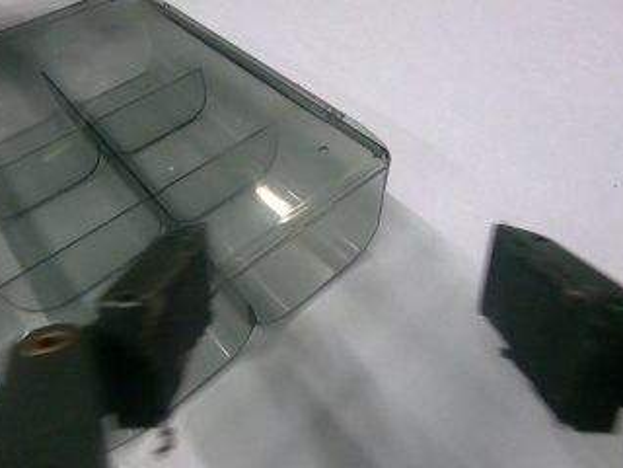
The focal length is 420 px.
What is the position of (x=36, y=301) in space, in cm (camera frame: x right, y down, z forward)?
(-10.7, 2.6, 16.1)

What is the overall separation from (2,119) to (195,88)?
0.109 m

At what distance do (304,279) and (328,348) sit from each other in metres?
0.028

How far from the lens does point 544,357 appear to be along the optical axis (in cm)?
7.9

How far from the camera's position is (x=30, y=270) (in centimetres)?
17.0

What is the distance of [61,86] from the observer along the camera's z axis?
0.250 metres

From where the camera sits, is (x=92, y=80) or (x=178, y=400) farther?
(x=92, y=80)

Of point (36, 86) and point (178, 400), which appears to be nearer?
point (178, 400)

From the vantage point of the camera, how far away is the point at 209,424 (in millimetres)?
135

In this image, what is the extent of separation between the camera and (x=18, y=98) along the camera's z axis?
0.245 m

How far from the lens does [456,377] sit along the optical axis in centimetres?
14.1

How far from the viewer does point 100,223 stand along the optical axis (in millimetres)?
183

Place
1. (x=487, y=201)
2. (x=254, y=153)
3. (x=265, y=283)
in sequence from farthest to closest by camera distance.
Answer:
(x=254, y=153)
(x=487, y=201)
(x=265, y=283)

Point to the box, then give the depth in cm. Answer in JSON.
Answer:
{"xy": [135, 166], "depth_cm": 20.5}

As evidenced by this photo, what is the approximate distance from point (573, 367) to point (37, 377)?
0.082 m

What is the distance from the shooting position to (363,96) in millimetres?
233

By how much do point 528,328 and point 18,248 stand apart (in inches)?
7.57

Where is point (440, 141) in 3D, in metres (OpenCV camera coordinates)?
(0.064, -0.046, 0.209)
